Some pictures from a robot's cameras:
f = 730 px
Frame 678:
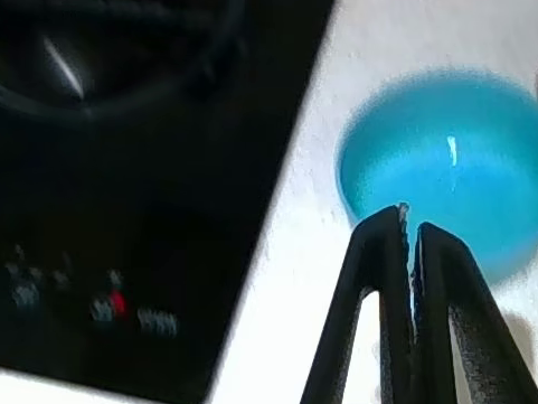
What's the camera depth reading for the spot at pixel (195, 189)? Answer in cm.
42.7 centimeters.

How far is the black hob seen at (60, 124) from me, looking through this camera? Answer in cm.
Close to 46.8 centimeters.

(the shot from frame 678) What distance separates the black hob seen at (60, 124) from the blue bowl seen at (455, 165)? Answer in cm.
They're about 24.2 centimeters apart.

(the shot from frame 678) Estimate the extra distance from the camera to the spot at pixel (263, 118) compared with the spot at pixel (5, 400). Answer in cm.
Depth difference is 6.6 centimeters.

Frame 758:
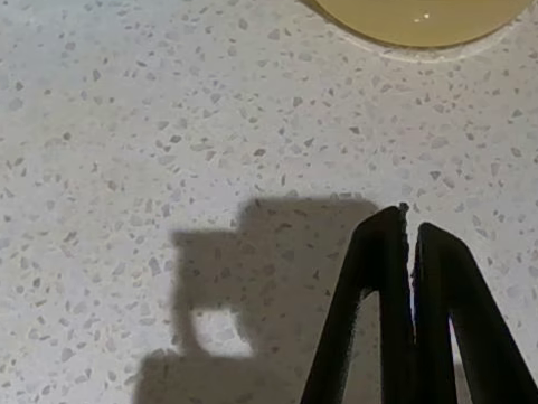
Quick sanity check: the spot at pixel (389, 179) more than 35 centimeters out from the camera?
No.

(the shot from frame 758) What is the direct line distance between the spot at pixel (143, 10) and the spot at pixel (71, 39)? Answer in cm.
3.0 centimeters

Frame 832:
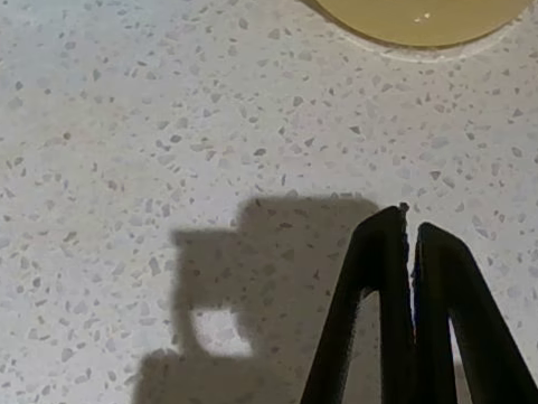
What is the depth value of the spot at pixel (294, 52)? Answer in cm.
Roughly 28.8 centimeters.

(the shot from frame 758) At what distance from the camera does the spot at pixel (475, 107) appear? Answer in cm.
Its depth is about 27.7 centimeters.

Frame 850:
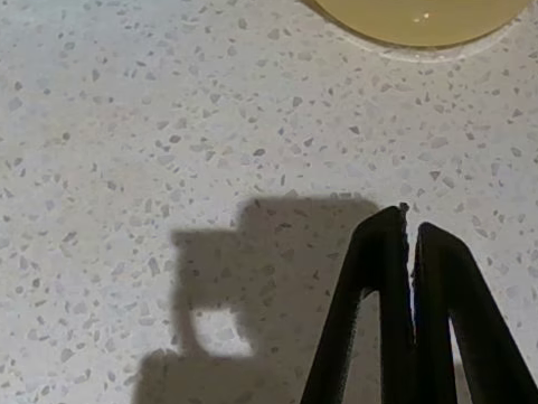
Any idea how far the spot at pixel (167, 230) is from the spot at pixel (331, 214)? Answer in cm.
It comes to 5.9 centimeters.

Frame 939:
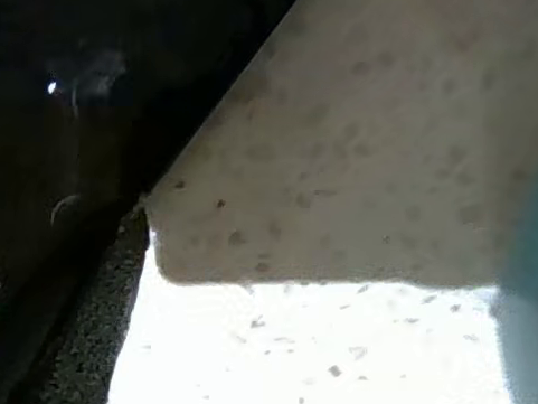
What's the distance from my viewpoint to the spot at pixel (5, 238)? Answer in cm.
That's 13.4 centimeters.

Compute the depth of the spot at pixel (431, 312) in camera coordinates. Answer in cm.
The camera is 15.3 centimeters from the spot at pixel (431, 312).

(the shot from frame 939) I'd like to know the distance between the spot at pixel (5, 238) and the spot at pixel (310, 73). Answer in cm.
Roughly 6.1 centimeters.

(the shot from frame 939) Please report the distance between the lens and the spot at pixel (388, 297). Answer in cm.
About 15.1 centimeters.

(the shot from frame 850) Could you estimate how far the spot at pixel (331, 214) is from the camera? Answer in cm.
Around 26.4 centimeters.

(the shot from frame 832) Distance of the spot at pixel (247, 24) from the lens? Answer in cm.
29.4 centimeters from the camera.

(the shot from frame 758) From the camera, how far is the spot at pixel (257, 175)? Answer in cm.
Roughly 27.0 centimeters.

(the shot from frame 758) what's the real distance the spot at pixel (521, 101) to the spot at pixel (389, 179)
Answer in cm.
approx 6.2 centimeters

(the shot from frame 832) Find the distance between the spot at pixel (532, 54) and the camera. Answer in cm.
The depth is 28.3 centimeters.

